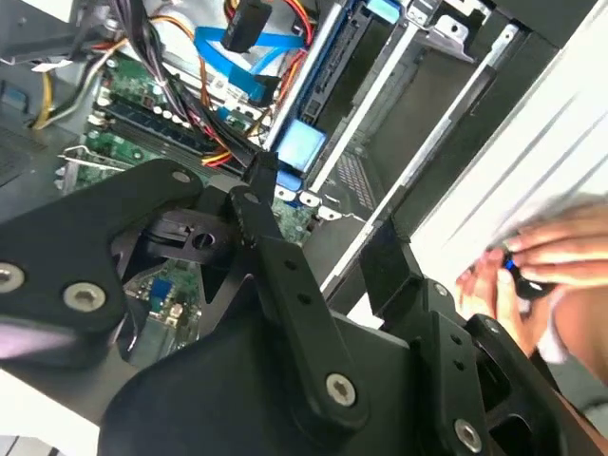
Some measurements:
Query: Is the separation between the point at (237, 235) and the camera under 200 millimeters? (Y/N)
Result: Y.
Query: Is the separation between the point at (453, 219) and the camera under 200 millimeters? (Y/N)
Result: N.
Query: Is the separation between the point at (530, 193) and the camera under 800 millimeters? (Y/N)
Result: Y.
